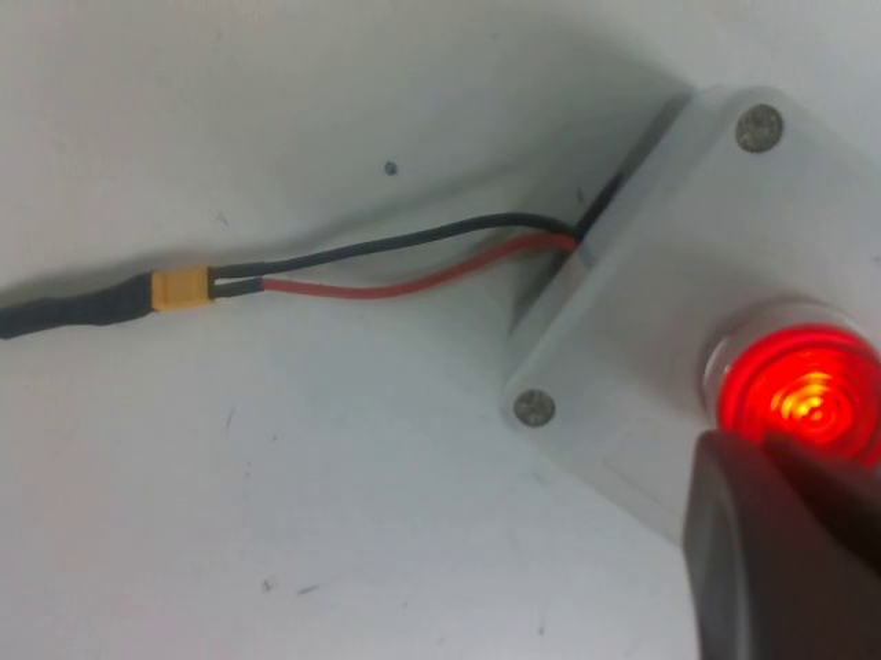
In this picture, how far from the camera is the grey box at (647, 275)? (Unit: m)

0.140 metres

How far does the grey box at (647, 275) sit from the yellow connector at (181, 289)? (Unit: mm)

132 millimetres

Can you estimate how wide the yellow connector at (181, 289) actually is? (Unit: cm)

1.0 centimetres

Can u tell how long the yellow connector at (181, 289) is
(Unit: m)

0.016 metres

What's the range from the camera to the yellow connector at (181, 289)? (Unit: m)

0.223 metres

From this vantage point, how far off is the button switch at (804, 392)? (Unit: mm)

129 millimetres

